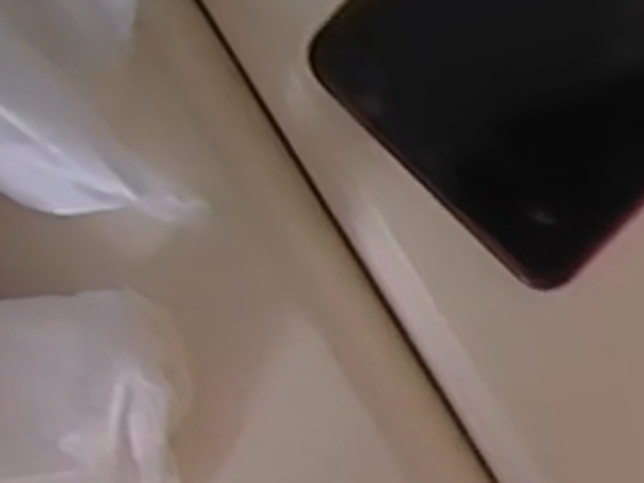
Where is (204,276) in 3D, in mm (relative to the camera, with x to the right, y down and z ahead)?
(-26, 8, 300)

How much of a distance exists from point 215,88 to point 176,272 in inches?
1.84

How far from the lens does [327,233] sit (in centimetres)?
31.4

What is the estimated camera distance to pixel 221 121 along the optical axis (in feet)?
1.02

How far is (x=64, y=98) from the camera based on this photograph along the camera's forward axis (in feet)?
0.97

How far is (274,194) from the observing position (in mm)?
311

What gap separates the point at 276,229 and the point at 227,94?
36 millimetres

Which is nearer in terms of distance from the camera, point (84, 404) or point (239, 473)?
point (84, 404)

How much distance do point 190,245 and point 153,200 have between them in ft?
0.06

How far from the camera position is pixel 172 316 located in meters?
0.29

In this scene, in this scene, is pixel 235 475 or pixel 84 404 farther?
pixel 235 475

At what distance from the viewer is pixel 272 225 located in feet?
1.01

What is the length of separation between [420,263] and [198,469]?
70 mm

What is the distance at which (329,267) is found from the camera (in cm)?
31.0

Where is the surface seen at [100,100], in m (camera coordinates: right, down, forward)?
(-0.050, -0.032, 0.297)

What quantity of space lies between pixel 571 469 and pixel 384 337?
0.05m

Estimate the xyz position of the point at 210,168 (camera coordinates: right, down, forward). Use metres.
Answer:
(-0.026, -0.017, 0.305)

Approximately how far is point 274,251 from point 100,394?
0.164 feet

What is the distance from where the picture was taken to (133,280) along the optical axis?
0.30 meters

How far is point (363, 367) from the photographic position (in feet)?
1.00
